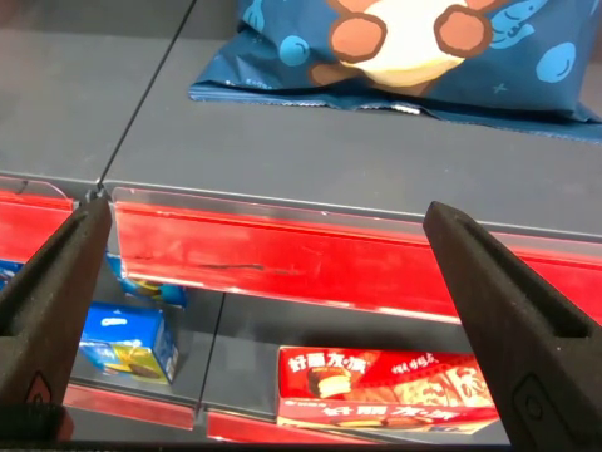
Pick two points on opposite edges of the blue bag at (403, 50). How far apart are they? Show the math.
True span ≈ 16.0 cm
Edge pixels: (239, 33), (584, 69)
Span in pixels = √((584 − 239)² + (69 − 33)²) = 347 px
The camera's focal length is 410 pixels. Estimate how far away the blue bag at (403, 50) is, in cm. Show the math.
Depth = focal length × true span / span in pixels = 410 × 16.0 / 347 = 18.9 cm
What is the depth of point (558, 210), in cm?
17.3
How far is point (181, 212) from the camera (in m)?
0.187
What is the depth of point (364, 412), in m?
0.434
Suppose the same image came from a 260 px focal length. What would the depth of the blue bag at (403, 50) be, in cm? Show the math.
Depth = focal length × true span / span in pixels = 260 × 16.0 / 347 = 12.0 cm
